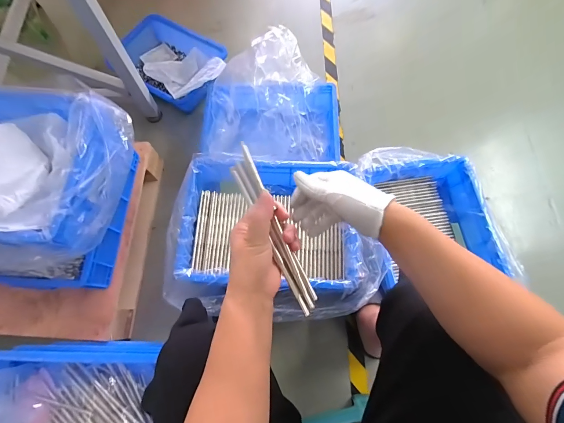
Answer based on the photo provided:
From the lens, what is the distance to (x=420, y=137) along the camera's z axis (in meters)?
1.271

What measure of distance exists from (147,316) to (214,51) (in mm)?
879

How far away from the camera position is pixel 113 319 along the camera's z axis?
708 millimetres

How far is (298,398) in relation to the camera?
70.4 centimetres

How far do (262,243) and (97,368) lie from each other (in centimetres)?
49.1

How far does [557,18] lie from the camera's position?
1.199 metres

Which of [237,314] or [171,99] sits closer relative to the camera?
[237,314]

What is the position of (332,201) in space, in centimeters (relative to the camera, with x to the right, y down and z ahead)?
(5.9, -1.1, 34.9)

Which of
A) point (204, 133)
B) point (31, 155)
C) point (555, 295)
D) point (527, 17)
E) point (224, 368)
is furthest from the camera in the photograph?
point (527, 17)

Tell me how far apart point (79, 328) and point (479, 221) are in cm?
107.7

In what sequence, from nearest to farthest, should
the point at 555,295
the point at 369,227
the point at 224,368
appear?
1. the point at 224,368
2. the point at 369,227
3. the point at 555,295

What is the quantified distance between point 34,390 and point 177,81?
0.989m

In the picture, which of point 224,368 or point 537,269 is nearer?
point 224,368

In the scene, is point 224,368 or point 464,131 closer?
point 224,368

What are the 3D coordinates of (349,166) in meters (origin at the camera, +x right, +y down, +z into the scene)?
(0.162, -0.107, 0.712)

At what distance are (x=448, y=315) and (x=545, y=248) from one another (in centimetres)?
94.7

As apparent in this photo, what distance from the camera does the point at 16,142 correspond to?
0.571m

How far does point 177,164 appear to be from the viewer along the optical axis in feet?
3.211

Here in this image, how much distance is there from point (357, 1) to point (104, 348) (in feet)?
5.255

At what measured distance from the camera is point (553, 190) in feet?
2.955

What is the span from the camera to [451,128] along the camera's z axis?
116.6 centimetres

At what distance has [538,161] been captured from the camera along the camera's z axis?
984 millimetres

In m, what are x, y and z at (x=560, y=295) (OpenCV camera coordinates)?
(0.968, 0.295, 1.028)
